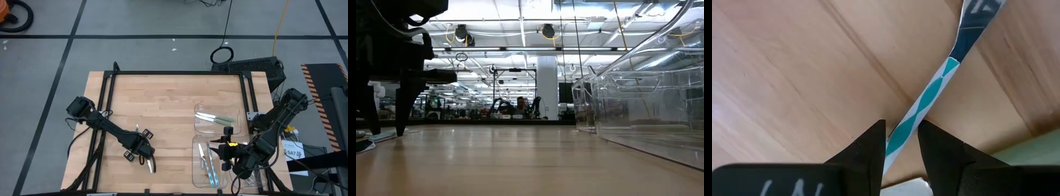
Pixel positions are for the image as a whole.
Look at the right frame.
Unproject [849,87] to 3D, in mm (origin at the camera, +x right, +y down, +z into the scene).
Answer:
(-21, -7, 97)

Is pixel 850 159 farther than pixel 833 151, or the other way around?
pixel 833 151

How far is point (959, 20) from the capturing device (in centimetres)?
7.7

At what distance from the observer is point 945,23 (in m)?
0.078

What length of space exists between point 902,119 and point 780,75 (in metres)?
0.073

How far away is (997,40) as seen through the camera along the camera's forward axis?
0.078 meters

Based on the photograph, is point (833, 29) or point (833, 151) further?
point (833, 151)

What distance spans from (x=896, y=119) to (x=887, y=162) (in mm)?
28

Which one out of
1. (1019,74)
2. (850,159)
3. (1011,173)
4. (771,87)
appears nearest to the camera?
(1011,173)

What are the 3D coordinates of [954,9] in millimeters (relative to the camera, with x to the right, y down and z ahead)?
(29, -39, 76)

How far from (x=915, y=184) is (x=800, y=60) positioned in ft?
0.339

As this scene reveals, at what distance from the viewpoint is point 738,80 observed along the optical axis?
4.12 inches

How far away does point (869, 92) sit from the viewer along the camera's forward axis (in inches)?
3.78

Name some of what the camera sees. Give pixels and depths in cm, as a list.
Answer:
- teal-handled knife (929, 98): 8.9 cm

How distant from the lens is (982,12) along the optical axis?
7.5cm

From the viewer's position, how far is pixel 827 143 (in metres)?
0.114

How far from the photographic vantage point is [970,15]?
7.6cm

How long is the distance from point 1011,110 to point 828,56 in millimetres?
98
